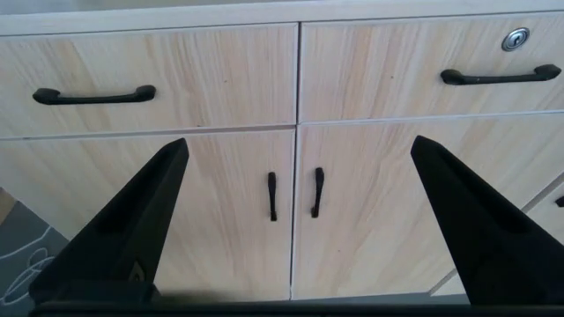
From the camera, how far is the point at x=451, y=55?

33.6 cm

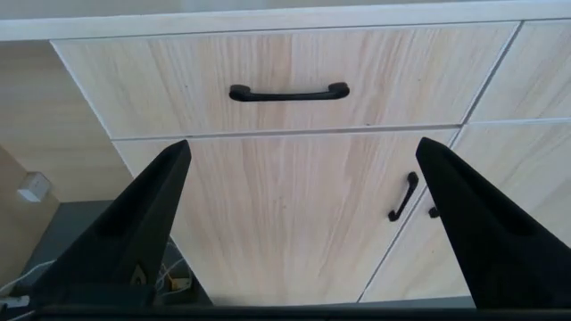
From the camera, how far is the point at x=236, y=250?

65.1 cm

